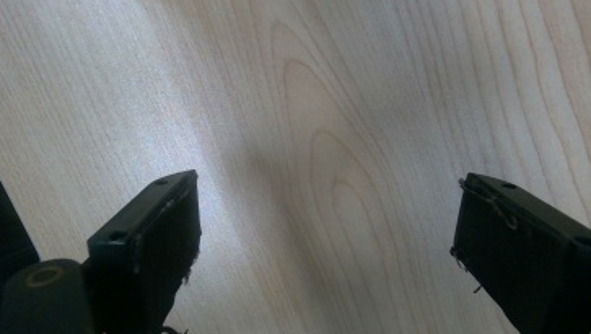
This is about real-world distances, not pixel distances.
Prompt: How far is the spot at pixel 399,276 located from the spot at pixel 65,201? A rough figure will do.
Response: 6 in

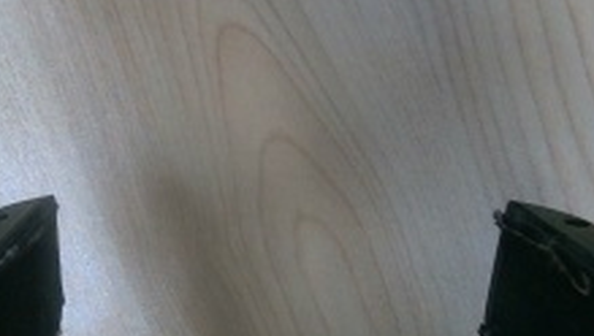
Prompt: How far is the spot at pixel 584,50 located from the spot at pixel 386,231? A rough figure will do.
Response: 3 in

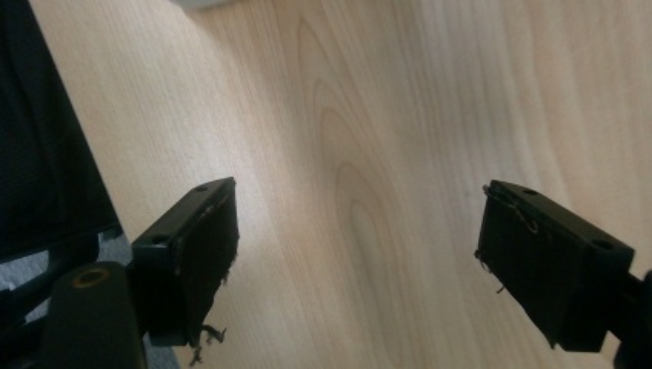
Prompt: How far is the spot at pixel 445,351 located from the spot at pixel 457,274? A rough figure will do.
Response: 2 in

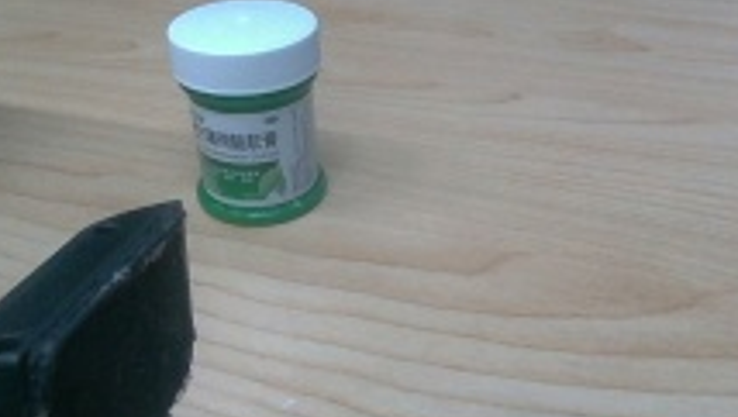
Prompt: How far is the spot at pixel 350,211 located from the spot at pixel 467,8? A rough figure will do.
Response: 7 in

